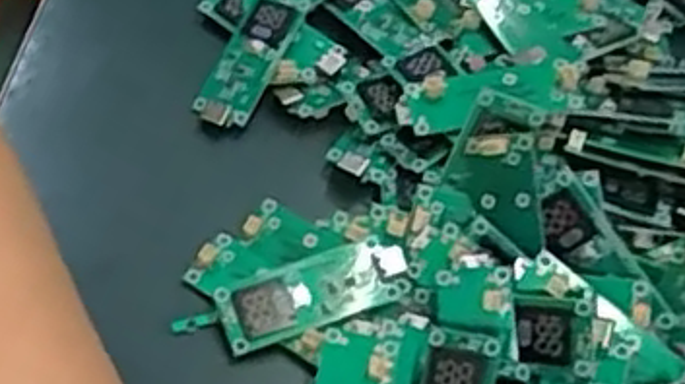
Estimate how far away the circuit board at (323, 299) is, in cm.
29.8
